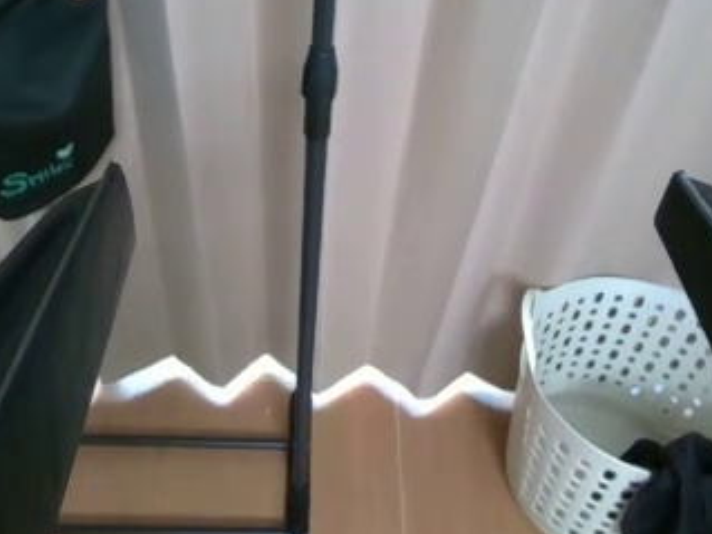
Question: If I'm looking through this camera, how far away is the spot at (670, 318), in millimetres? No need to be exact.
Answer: 1227

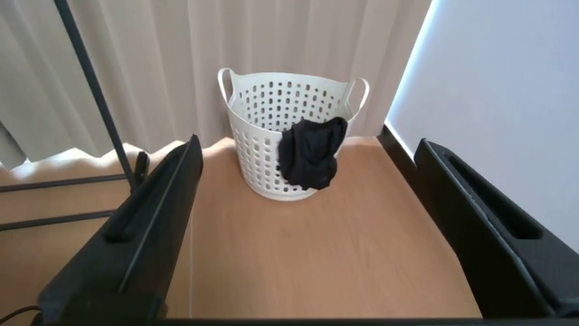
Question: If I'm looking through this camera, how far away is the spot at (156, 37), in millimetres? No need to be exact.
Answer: 901

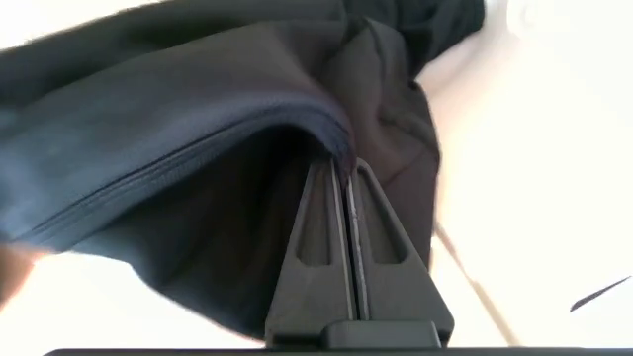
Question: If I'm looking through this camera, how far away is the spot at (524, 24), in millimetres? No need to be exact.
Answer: 299

